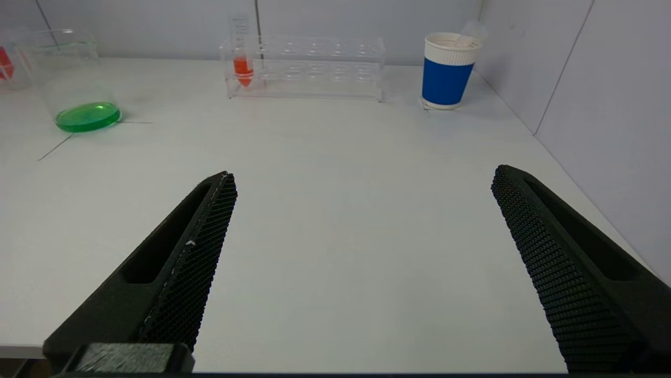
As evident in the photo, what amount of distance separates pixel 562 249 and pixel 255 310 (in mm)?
204

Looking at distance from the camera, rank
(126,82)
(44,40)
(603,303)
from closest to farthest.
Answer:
(603,303)
(44,40)
(126,82)

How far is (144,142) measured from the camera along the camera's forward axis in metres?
0.415

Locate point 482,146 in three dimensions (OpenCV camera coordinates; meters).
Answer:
(0.181, -0.058, 0.426)

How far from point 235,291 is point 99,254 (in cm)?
12.2

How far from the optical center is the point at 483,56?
61.6 centimetres

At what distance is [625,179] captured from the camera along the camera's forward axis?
1.013ft

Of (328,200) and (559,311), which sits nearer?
(559,311)

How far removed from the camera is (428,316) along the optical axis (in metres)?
0.239

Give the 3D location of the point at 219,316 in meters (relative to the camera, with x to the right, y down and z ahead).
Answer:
(-0.082, 0.085, 0.235)

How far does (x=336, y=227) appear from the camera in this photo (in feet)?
1.009

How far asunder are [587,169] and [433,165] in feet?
0.515

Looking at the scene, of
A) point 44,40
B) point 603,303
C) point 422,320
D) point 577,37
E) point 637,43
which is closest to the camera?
point 603,303

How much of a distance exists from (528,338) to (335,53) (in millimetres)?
585

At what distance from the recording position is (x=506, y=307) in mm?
246

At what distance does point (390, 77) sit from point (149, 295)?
59.6 centimetres

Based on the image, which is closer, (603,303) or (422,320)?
(603,303)

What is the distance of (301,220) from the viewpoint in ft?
1.026

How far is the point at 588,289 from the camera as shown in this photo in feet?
0.247

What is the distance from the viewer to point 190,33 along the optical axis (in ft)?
2.115

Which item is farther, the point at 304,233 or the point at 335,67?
the point at 335,67

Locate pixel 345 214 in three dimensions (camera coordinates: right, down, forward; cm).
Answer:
(0.7, 2.0, 32.0)
